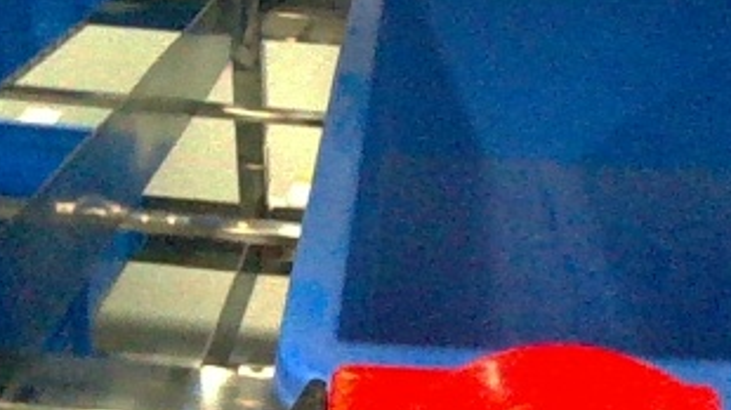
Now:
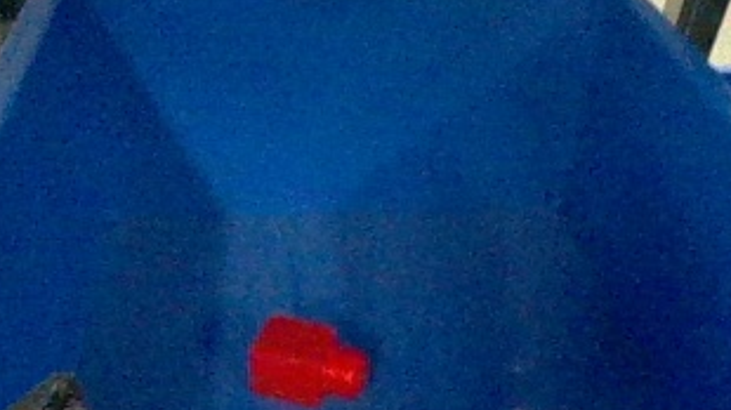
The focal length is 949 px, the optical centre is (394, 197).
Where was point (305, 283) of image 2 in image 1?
[560, 210]
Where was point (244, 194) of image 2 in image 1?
[503, 139]
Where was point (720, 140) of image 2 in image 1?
out of view
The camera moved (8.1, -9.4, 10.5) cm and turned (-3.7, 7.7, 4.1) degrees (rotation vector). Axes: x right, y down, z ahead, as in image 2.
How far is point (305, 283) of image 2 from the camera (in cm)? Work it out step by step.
In image 1: (560, 210)
Lens distortion: small
With the camera's turn undone = (560, 210) rotated by (3.7, -7.7, -4.1) degrees = (429, 142)
Disparity in y = 142 - 283 = -141 px
Pixels from centre = 142 - 197 = -55 px
Depth = (focal length × move down - pixels from centre × move ahead) / disparity = (949 × (-9.4) - (-55) × 10.5) / (-141) = (-8920.6 - (-577.5)) / (-141) = -8343.1 / (-141) = 59.2 cm
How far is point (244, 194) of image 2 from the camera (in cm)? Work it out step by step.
In image 1: (503, 139)
Lens distortion: small
With the camera's turn undone = (503, 139) rotated by (3.7, -7.7, -4.1) degrees = (369, 75)
Disparity in x = 369 - 244 = 125 px
Pixels from centre = 369 - 394 = -25 px
Depth = (focal length × move right - pixels from centre × move ahead) / disparity = (949 × 8.1 - (-25) × 10.5) / 125 = (7686.9 - (-262.5)) / 125 = 7949.4 / 125 = 63.6 cm
